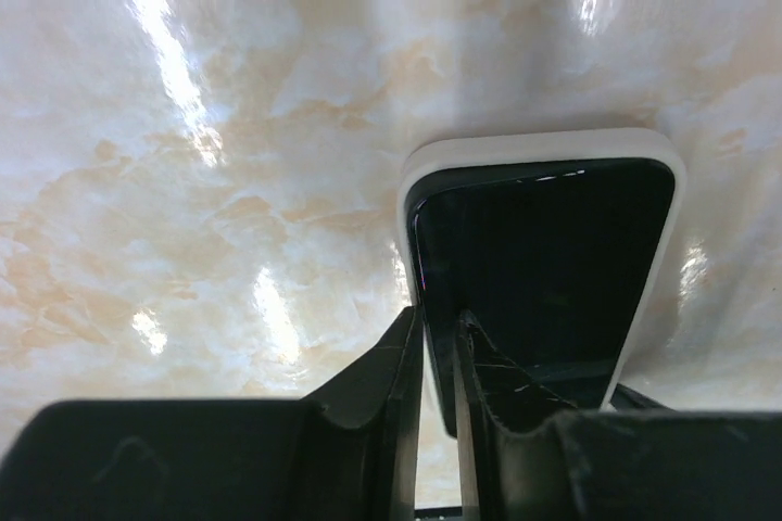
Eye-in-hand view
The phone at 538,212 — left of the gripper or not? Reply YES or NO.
NO.
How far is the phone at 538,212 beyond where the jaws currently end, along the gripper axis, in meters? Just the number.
0.010
